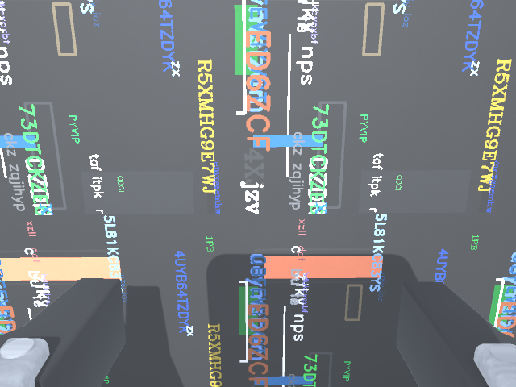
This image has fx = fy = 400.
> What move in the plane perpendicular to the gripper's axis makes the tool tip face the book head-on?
That's 0.1 centimetres left and 2.8 centimetres up.
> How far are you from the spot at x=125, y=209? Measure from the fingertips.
Approximately 5.0 centimetres.
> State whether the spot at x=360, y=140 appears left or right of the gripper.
Right.
